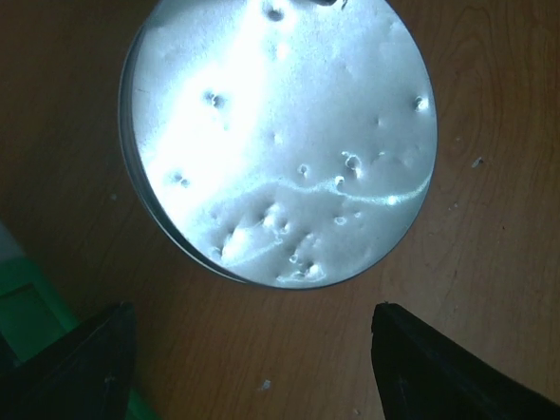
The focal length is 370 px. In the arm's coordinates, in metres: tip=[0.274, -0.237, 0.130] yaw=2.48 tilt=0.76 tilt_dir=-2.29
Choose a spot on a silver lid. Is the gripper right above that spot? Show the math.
Silver lid: pixel (278, 110)
Where the gripper would land: (245, 323)
Gap right in the picture ≈ 0.005 m
Gap up in the picture ≈ 0.051 m
Picture right, in the arm's axes = (cos(yaw), sin(yaw)) = (cos(2.48), sin(2.48)) = (-0.789, 0.614)
Picture up, in the arm's axes = (-sin(yaw), cos(yaw)) = (-0.614, -0.789)
Move = gap right × picture right + gap up × picture up = 0.005 × (-0.789, 0.614) + 0.051 × (-0.614, -0.789) = (-0.035, -0.037) m
Target = tip + move = (0.274, -0.237) + (-0.035, -0.037) = (0.239, -0.274) m
Distance to move = √((-0.035)² + (-0.037)²) = 0.051 m
Lined up (within 0.02 m)? 0.051 ≥ 0.02, so no
